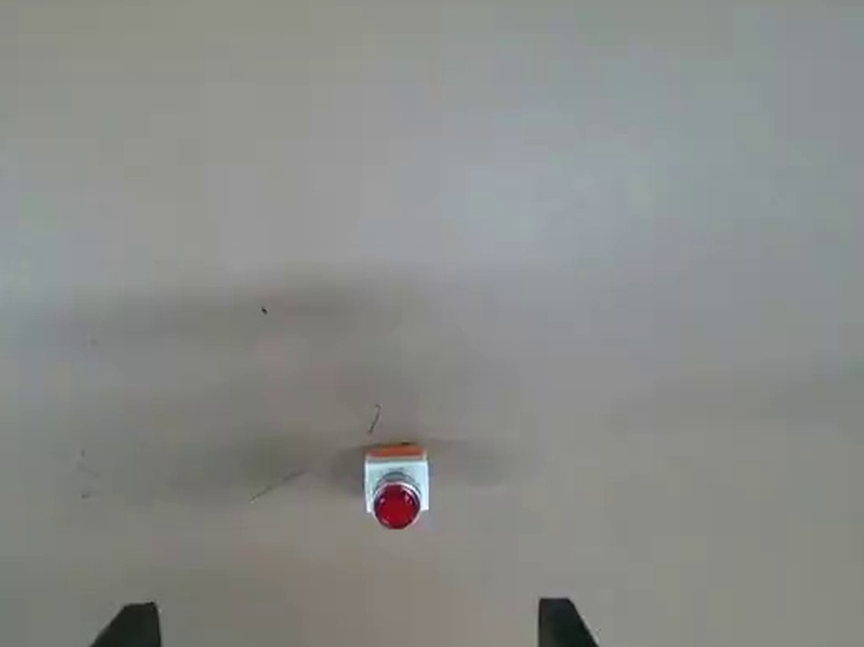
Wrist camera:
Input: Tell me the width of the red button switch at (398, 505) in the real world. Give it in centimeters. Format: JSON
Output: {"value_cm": 2.4}
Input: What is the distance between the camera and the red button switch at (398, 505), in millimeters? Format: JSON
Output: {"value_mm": 340}
